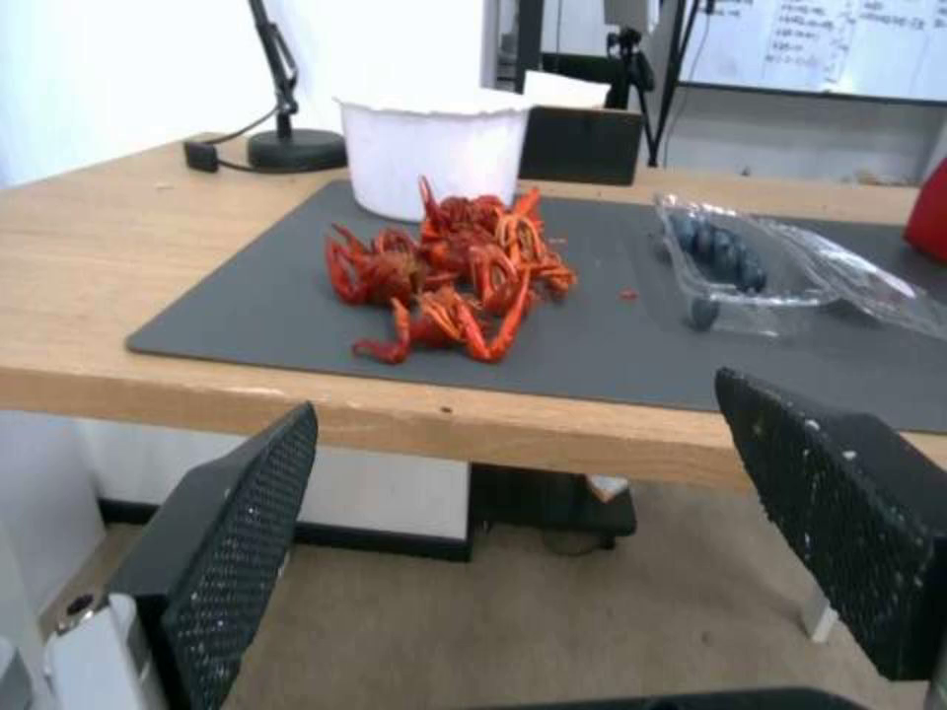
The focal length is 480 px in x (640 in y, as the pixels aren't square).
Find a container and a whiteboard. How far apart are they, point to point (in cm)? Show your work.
Container: at (459, 139), depth ~ 46.9 cm
Whiteboard: at (853, 47), depth ~ 219.8 cm
Difference in the image plane ~ 199.8 cm
Depth difference = 219.8 - 46.9 = 172.9 cm
Straight-line distance = sqrt(difference in the image plane**2 + depth difference**2) = sqrt(199.8**2 + 172.9**2) = 264.2 cm
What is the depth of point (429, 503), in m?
1.159
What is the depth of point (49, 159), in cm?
92.2
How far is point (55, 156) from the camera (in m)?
0.919
